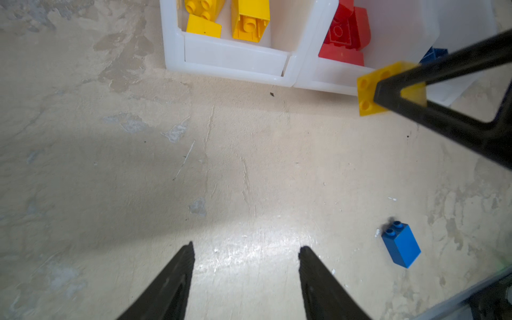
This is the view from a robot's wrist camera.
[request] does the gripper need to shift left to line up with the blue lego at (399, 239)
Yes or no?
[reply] No.
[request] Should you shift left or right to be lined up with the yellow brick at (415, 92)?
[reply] Right.
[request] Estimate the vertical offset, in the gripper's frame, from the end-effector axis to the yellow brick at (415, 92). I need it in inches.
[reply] 2.7 inches up.
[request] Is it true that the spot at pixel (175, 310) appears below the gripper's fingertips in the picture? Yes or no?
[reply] Yes.
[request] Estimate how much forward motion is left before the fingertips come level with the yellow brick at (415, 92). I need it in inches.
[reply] 2.9 inches.
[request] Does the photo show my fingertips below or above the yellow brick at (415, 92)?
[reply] Below.
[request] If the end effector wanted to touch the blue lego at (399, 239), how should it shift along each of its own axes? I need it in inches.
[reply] 7.1 inches right, 3.6 inches down, 3.4 inches forward.
